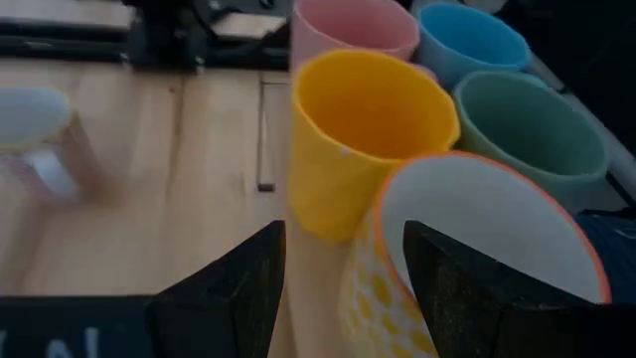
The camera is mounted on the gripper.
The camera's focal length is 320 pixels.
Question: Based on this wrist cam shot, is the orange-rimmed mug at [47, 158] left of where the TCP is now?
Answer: yes

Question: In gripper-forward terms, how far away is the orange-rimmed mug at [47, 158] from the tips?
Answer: 176 millimeters

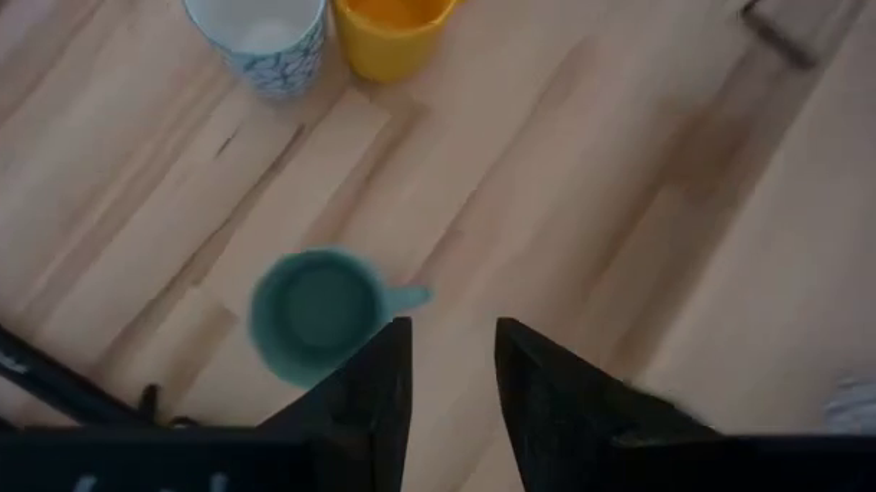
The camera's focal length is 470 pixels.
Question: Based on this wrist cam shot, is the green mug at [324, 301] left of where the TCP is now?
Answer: yes

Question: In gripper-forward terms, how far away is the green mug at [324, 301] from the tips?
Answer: 249 millimeters

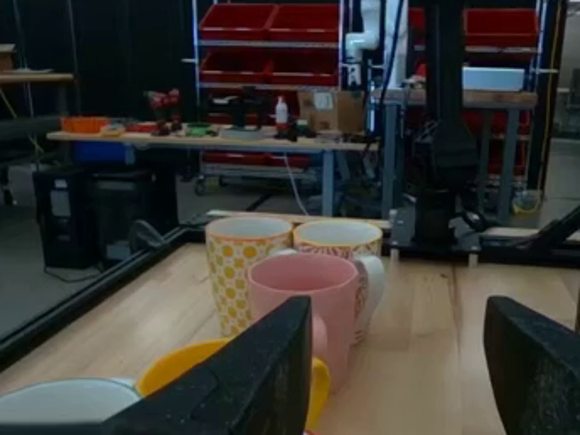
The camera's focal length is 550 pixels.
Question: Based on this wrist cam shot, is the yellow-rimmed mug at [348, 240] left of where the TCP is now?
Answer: yes

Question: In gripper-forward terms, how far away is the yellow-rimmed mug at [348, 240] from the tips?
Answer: 388 millimeters

